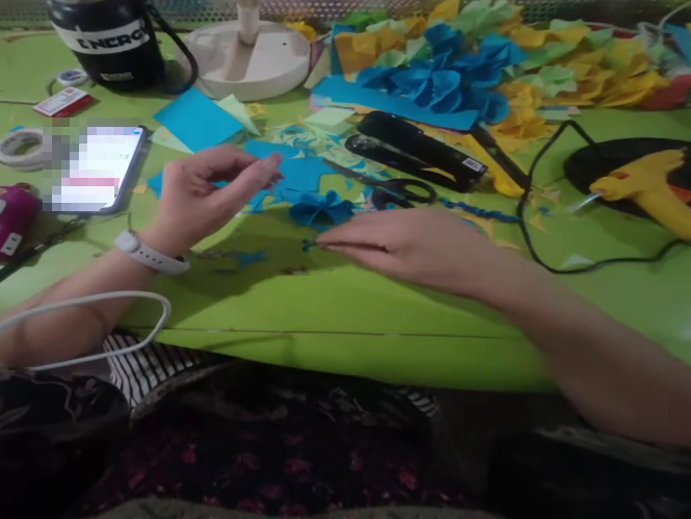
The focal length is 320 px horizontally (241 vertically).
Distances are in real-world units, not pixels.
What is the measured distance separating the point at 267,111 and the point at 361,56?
175 millimetres

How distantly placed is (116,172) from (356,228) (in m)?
0.283

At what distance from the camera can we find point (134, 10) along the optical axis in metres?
0.263

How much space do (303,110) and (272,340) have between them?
0.364m

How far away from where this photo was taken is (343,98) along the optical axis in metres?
0.409

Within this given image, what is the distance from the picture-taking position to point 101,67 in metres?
0.298

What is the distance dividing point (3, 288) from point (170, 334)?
17.7 cm

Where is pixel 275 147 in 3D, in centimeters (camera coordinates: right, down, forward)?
(-8.0, -17.6, 36.1)

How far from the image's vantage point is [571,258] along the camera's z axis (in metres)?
0.376

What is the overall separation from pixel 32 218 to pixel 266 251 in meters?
0.251

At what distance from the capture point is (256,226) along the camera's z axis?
1.052 feet

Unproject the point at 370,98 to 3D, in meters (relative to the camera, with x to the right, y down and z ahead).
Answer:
(0.035, -0.278, 0.415)

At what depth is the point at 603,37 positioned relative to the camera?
502 millimetres

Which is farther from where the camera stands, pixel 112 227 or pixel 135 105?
pixel 135 105

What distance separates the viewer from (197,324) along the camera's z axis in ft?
0.912

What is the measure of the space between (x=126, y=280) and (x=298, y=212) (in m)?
0.180

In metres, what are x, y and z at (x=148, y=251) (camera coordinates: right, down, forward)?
(-0.142, -0.006, 0.212)

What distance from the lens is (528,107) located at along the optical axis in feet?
1.410

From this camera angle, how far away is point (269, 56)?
0.375m
